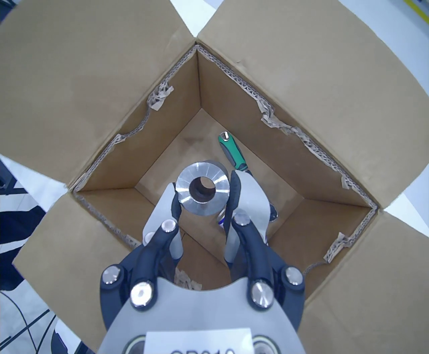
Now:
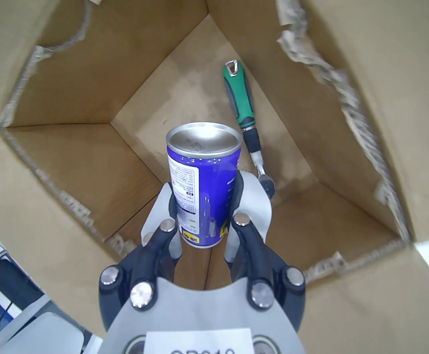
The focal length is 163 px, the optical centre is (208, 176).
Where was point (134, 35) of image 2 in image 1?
[165, 125]
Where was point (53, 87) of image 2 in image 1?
[115, 162]
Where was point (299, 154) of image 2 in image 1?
[284, 183]
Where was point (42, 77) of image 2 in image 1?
[112, 155]
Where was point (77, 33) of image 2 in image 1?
[139, 126]
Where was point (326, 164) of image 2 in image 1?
[306, 181]
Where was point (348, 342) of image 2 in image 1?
[380, 298]
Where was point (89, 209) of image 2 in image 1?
hidden
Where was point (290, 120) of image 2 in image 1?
[271, 160]
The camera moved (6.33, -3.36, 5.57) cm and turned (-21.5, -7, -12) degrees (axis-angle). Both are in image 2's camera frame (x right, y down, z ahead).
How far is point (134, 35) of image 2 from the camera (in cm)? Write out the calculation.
In image 1: (165, 125)
Lens distortion: too large to triangulate
Depth by eye ~ 15.7 cm
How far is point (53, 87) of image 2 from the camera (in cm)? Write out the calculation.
In image 1: (115, 162)
Lens distortion: too large to triangulate
Depth by eye ~ 14.1 cm
